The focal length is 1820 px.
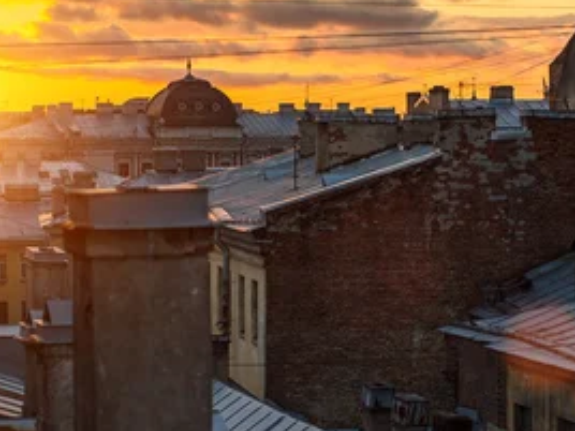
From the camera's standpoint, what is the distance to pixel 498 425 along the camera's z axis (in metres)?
26.2

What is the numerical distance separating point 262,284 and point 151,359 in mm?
21057

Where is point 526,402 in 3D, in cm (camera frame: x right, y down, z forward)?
(331, 259, 2510)

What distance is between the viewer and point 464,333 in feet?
91.1

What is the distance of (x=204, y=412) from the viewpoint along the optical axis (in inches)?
318

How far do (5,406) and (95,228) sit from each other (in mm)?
8778

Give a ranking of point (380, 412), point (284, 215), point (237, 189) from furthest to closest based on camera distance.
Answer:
point (237, 189)
point (284, 215)
point (380, 412)

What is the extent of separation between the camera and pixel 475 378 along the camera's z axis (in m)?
27.4

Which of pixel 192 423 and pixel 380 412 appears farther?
pixel 380 412

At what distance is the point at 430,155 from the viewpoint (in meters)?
29.0

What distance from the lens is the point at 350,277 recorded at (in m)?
28.7

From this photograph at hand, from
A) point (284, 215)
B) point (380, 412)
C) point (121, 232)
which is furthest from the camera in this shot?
point (284, 215)

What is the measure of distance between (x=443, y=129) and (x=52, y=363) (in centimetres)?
1640

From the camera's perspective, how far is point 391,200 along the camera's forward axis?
28699 mm

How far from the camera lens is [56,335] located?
43.1 feet

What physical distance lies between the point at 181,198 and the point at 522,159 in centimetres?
2131

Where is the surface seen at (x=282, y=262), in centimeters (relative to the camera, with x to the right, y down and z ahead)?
(-8, 74, 2866)

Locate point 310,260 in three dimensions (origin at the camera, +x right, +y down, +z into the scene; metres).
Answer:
(0.35, 0.71, 28.67)

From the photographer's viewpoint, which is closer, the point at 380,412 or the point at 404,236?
the point at 380,412

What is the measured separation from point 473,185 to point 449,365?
288cm

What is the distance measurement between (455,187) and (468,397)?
3430 millimetres

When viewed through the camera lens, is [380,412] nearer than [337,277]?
Yes

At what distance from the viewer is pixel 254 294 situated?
30013mm
